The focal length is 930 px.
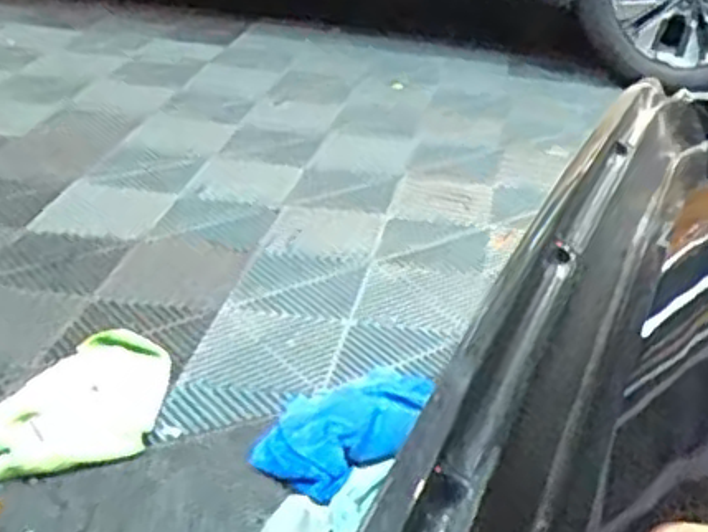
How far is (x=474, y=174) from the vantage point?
189.9cm

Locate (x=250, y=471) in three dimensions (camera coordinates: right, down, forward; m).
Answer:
(-0.115, 0.239, 1.109)

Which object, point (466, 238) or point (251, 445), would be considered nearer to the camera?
point (251, 445)

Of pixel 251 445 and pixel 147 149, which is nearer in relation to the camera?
pixel 251 445

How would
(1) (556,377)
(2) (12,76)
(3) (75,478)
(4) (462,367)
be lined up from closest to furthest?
(4) (462,367) → (1) (556,377) → (3) (75,478) → (2) (12,76)

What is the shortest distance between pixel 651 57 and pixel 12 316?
1.644 meters

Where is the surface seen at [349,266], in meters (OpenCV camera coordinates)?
(-0.002, 0.003, 1.541)

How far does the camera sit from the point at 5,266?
58.13 inches

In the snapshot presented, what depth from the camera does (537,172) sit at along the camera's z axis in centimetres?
194.3

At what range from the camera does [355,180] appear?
183.2 centimetres

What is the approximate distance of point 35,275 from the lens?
1460 mm

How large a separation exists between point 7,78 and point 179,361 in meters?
1.011

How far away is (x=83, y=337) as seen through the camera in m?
1.336

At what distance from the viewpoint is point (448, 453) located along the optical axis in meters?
0.438

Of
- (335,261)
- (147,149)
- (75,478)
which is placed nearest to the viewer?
(75,478)

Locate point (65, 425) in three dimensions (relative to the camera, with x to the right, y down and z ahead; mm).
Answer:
(-329, 189, 1165)

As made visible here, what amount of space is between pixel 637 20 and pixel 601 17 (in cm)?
9.1

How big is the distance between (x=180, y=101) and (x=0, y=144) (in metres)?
0.381

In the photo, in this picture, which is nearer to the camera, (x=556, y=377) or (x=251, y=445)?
(x=556, y=377)

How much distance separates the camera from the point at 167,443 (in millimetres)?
1154

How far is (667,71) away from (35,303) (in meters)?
1.626

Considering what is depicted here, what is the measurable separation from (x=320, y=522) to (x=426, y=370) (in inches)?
12.48

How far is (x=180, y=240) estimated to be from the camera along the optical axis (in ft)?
5.236
